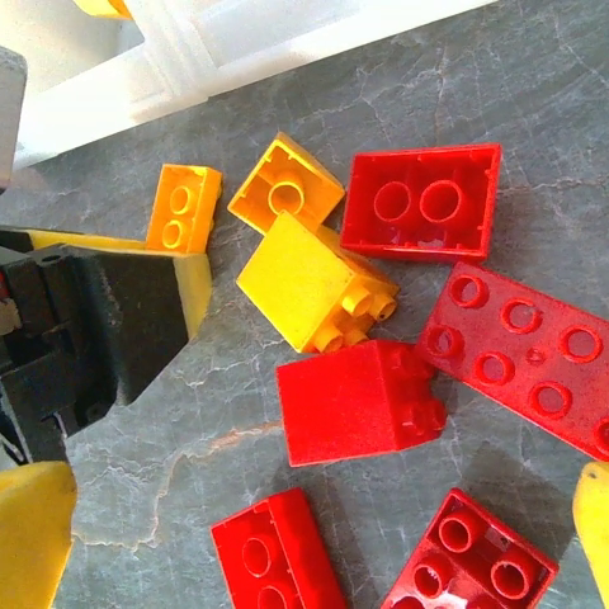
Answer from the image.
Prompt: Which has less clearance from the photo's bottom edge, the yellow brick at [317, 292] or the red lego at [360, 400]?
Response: the red lego

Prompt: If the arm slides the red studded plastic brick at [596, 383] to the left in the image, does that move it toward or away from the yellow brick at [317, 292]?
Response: toward

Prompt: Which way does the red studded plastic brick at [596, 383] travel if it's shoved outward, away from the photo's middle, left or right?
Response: right

